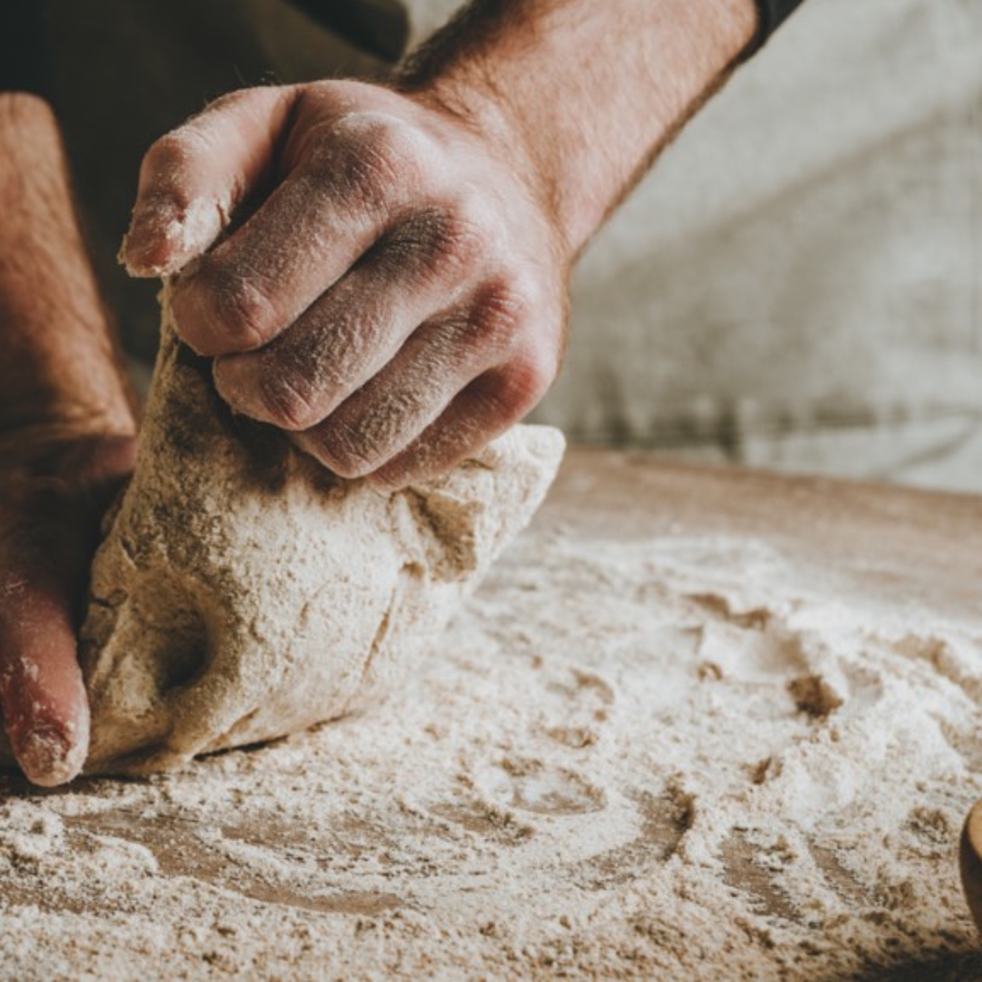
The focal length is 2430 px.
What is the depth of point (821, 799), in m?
0.820
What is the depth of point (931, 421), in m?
1.262
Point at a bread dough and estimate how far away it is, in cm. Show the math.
Pixel: (273, 574)
Edges: (80, 659), (559, 451)
Size in the image = √((559 − 80)² + (659 − 451)²) = 522 px
True size ≈ 17.5 cm
Depth = focal length × true size ÷ size in the image = 2430 × 17.5 ÷ 522 = 81.5 cm
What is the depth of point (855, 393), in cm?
124.8
